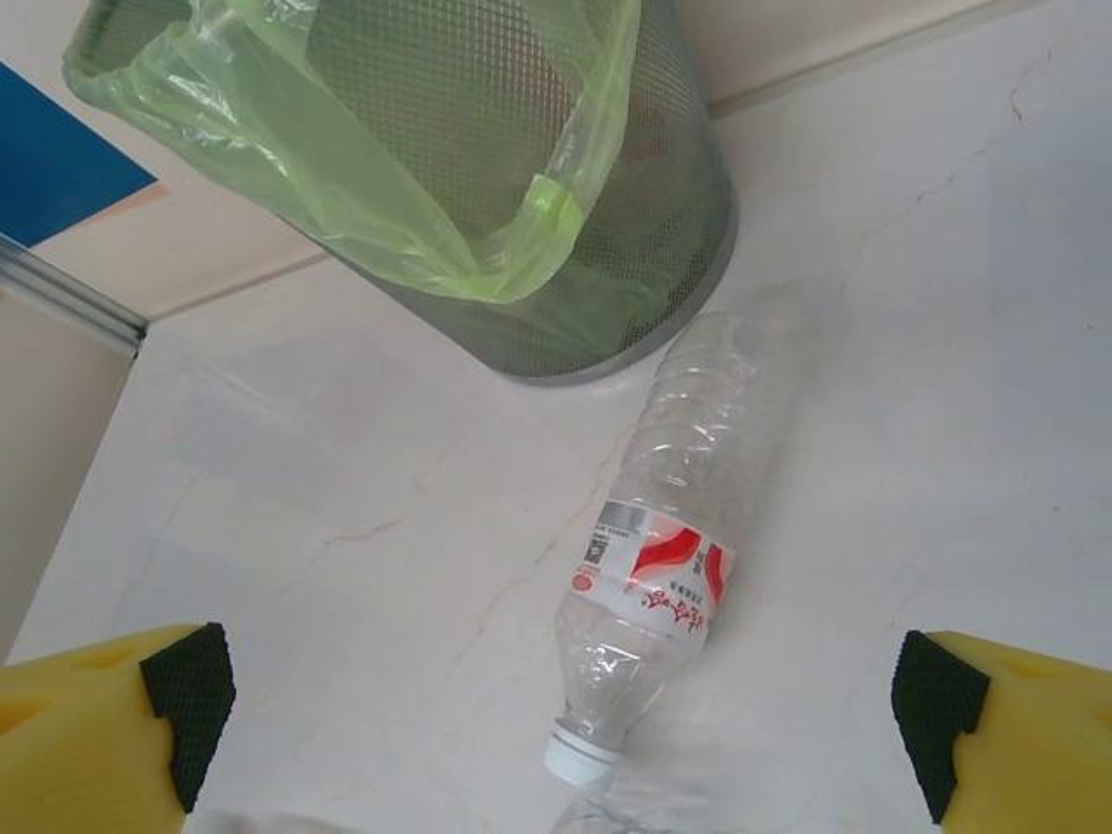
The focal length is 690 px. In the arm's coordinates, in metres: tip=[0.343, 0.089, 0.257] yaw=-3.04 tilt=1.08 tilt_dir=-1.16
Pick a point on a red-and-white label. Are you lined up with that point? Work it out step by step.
Red-and-white label: pixel (650, 569)
Spot straight below the gripper: (847, 765)
Gap right in the picture ≈ -0.056 m
Gap up in the picture ≈ 0.073 m
Picture right, in the arm's axes = (cos(yaw), sin(yaw)) = (cos(-3.04), sin(-3.04)) = (-0.995, -0.101)
Picture up, in the arm's axes = (-sin(yaw), cos(yaw)) = (0.101, -0.995)
Move = gap right · picture right + gap up · picture up = -0.056 · (-0.995, -0.101) + 0.073 · (0.101, -0.995) = (0.063, -0.067) m
New position = tip + move = (0.343, 0.089) + (0.063, -0.067) = (0.406, 0.022) m
Distance to move = √(0.063² + (-0.067)²) = 0.092 m
Lined up (within 0.02 m)? 0.092 ≥ 0.02, so no
